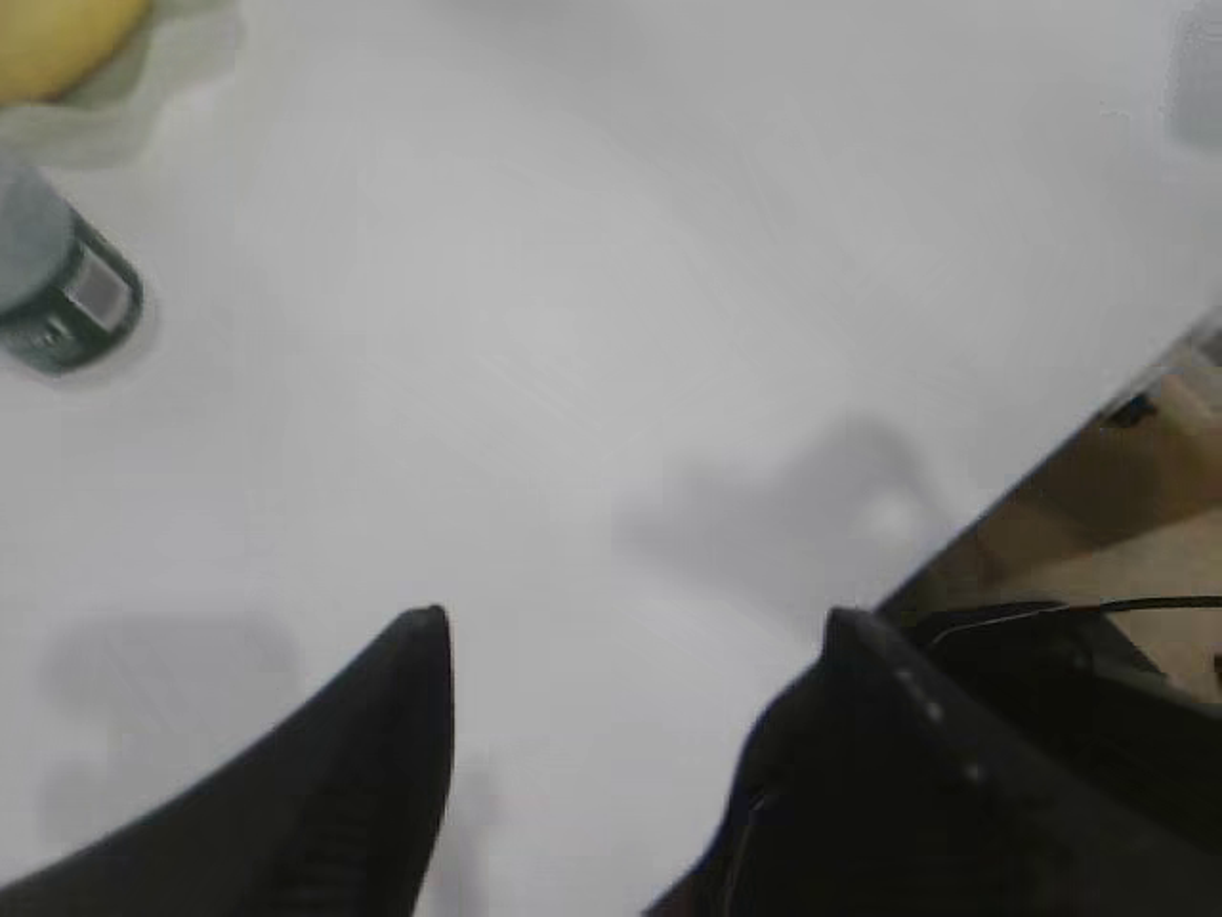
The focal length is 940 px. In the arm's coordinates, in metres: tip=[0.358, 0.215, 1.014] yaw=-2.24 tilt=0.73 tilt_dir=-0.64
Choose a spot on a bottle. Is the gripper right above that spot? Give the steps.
Bottle: pixel (69, 291)
Going straight down, the gripper lands at: (637, 745)
Error right in the picture ≈ -0.206 m
Error up in the picture ≈ 0.153 m
Picture right, in the arm's axes = (cos(yaw), sin(yaw)) = (cos(-2.24), sin(-2.24)) = (-0.620, -0.784)
Picture up, in the arm's axes = (-sin(yaw), cos(yaw)) = (0.784, -0.620)
Move = error right * picture right + error up * picture up = -0.206 * (-0.620, -0.784) + 0.153 * (0.784, -0.620) = (0.248, 0.067) m
Target = tip + move = (0.358, 0.215) + (0.248, 0.067) = (0.606, 0.282) m
Length of the move = sqrt(0.248^2 + 0.067^2) = 0.257 m
Lined up (within 0.02 m)? 0.257 >= 0.02, so no
